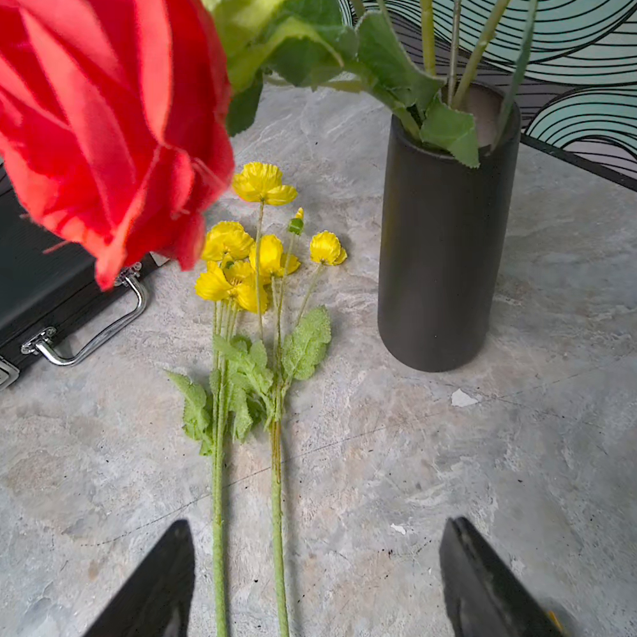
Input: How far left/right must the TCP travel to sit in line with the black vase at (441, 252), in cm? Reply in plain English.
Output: Probably 8.5 cm right.
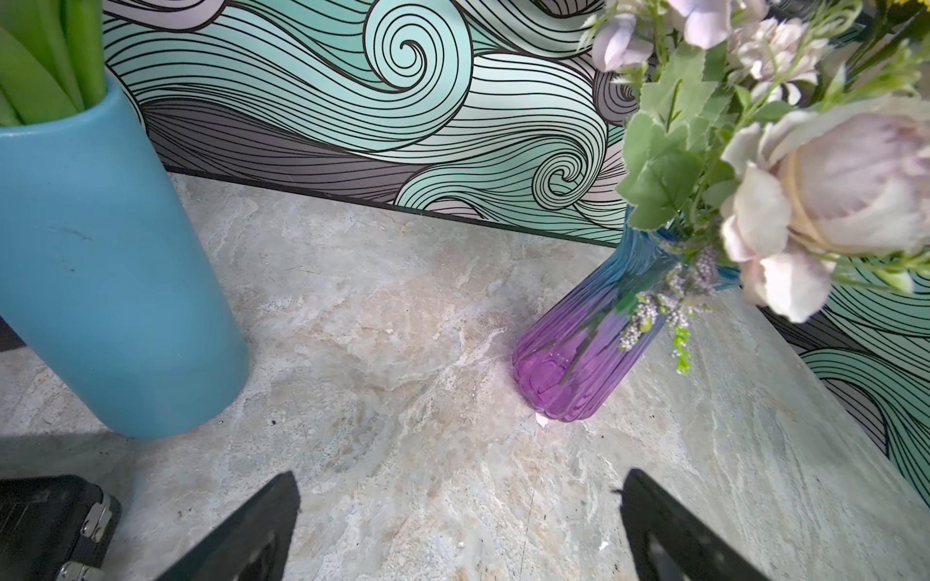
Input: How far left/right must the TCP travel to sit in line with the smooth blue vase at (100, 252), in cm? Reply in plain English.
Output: Probably 15.7 cm left.
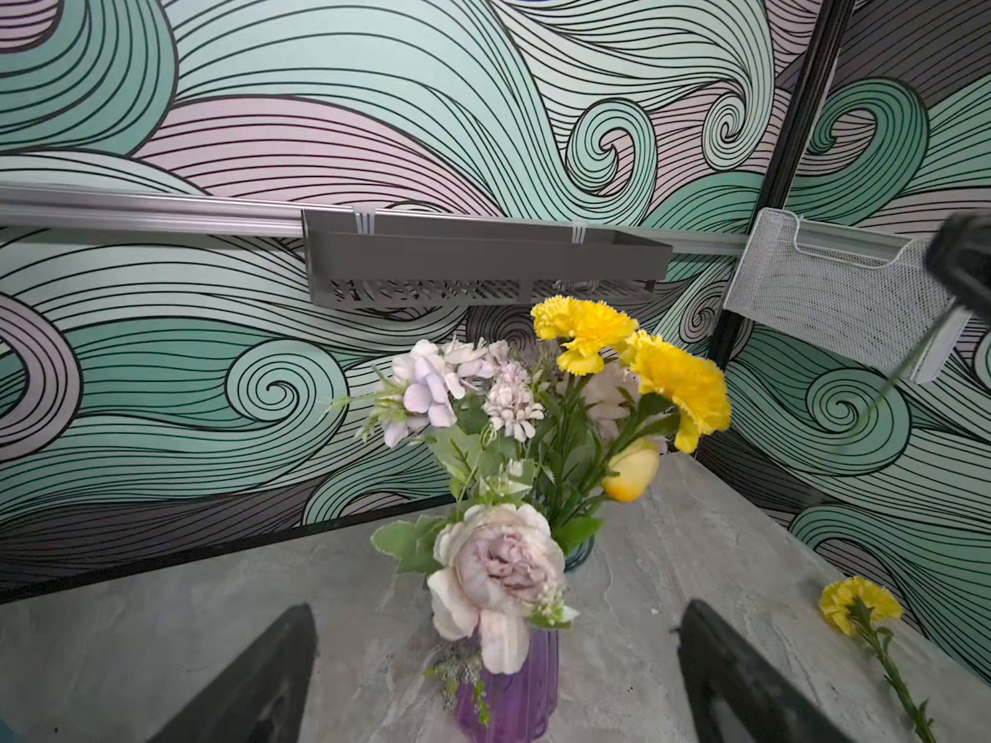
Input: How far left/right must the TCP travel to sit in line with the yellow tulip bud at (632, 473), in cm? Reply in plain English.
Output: Probably 9.2 cm right.
